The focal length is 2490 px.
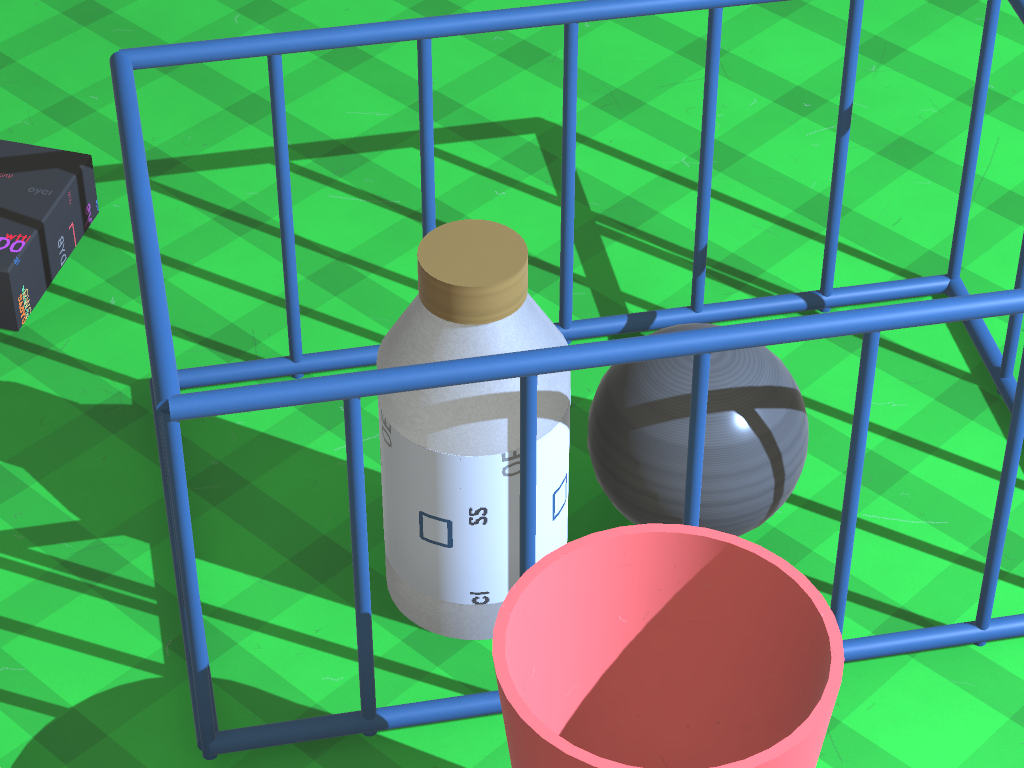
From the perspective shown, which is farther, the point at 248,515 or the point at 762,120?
the point at 762,120

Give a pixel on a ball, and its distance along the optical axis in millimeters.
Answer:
[735,444], 719 millimeters

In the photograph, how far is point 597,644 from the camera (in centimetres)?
62.6

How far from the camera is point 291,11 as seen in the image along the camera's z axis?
0.993 m

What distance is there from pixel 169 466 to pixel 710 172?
0.247m

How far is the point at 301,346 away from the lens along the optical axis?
81.5 cm

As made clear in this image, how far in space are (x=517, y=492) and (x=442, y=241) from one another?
0.246 ft

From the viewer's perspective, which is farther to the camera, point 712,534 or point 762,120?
point 762,120

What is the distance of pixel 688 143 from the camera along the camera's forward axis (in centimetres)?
92.4

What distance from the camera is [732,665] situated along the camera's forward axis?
0.626m

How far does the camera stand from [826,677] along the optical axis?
0.580 m

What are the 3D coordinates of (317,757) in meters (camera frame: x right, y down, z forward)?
(-0.055, 0.105, 0.697)

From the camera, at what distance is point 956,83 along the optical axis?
37.58 inches

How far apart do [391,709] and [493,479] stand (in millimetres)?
72

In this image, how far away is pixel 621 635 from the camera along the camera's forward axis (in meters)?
0.627

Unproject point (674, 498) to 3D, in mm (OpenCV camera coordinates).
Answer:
(47, 33, 725)

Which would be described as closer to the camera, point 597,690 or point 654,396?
point 597,690

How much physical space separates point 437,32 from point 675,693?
0.729 ft
